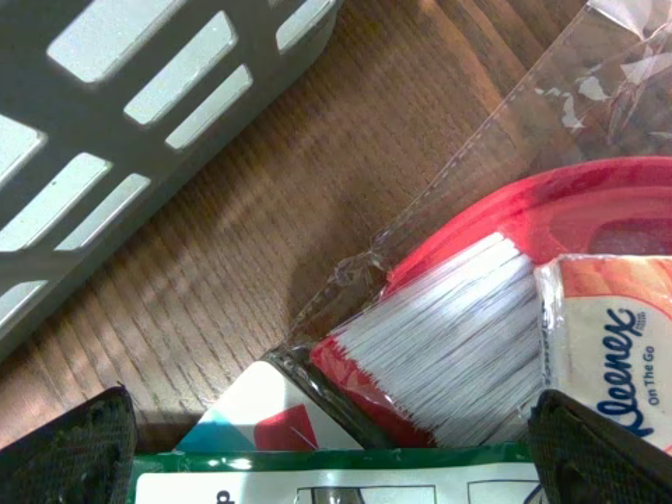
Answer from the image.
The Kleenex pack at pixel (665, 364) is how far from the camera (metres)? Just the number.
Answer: 0.106
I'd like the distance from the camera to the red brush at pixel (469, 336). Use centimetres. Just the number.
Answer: 14.5
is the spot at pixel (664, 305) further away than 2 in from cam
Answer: yes
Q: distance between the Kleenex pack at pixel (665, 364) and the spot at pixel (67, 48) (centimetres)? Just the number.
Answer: 13.4
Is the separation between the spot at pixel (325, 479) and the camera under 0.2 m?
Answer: yes
